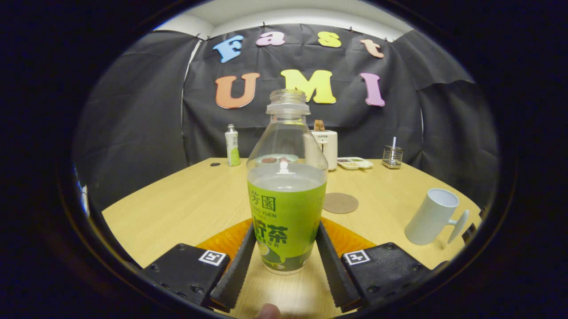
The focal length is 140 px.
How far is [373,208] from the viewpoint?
0.264 meters

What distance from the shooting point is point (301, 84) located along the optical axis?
2.527 feet

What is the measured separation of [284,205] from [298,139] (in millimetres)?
53

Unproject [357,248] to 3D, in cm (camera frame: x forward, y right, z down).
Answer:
(7.7, 5.2, 7.4)

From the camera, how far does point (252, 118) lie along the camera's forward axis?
0.817 metres

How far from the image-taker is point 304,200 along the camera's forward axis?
3.68 inches

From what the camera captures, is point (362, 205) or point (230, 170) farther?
point (230, 170)

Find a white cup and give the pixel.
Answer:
(432, 216)

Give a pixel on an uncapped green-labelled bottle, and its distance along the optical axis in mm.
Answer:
(286, 208), 93 mm

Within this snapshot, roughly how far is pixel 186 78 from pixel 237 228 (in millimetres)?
1168

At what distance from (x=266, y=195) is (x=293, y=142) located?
0.046m

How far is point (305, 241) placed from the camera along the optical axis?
0.105 meters

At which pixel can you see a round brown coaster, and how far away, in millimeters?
[340,203], 303 millimeters

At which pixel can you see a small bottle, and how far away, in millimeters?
(232, 151), 605 millimeters

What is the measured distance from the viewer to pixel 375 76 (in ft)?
2.212

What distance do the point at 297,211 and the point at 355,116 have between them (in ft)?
2.857

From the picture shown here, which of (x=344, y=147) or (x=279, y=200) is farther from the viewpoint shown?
(x=344, y=147)

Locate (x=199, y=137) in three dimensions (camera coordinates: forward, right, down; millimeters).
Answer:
(818, -598, -196)

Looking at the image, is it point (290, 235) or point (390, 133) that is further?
point (390, 133)

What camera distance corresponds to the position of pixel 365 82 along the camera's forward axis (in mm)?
705

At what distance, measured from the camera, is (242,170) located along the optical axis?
559 mm

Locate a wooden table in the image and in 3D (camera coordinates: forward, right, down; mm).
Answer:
(177,208), at (245, -262, 126)
